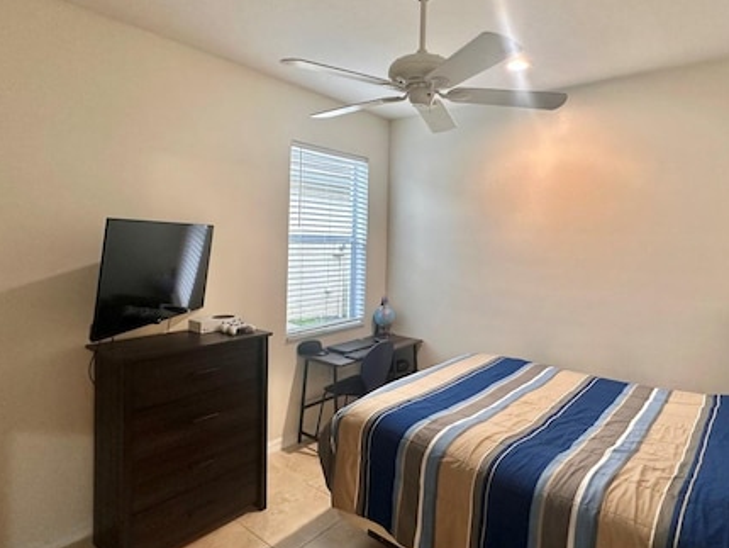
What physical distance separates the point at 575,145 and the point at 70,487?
11.7 ft

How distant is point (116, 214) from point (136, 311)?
1.81ft

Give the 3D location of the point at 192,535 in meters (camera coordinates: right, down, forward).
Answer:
(-0.84, 1.29, 2.31)

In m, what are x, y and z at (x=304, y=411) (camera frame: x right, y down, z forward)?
(-0.44, 1.03, 3.38)

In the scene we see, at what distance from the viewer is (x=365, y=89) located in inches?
121

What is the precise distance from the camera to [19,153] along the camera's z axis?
203 cm

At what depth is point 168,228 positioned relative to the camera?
2.27m

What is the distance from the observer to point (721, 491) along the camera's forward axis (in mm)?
1403

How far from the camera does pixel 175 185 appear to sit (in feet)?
8.35

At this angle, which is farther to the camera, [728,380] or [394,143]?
[394,143]

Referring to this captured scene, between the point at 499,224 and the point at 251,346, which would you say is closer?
the point at 251,346

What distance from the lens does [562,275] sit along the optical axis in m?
2.95

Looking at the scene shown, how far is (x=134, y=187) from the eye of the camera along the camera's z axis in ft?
7.85

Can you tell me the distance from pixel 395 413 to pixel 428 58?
157 cm

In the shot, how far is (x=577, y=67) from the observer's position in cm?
248

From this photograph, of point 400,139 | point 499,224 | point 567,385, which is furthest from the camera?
point 400,139

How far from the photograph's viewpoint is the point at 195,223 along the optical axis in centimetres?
266

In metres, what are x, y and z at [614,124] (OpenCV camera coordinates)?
(1.69, -1.01, 2.65)

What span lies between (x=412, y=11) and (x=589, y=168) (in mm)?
1651

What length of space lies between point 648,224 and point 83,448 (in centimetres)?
347

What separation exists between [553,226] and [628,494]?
196 centimetres

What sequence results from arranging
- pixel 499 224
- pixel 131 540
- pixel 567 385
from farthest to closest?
pixel 499 224 > pixel 567 385 > pixel 131 540

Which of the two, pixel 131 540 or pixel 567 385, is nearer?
pixel 131 540
